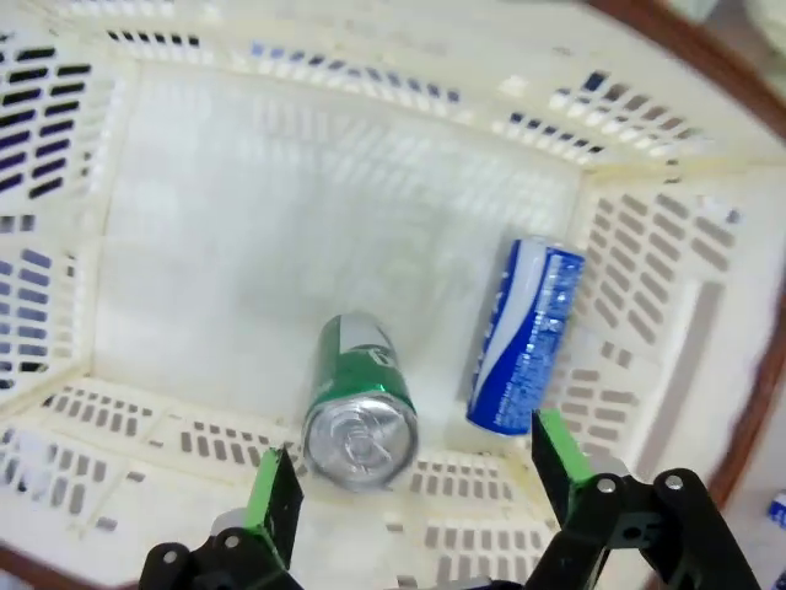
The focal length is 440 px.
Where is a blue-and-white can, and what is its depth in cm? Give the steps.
Pixel: (529, 333)
Edges: (494, 432), (551, 245)
Apparent span = √((551 − 494)² + (432 − 245)²) = 195 px
Actual span ≈ 13.0 cm
Depth = focal length × actual span / apparent span = 440 × 13.0 / 195 = 29.3 cm
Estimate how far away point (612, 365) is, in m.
0.242
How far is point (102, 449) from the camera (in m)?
0.212
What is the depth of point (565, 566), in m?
0.071
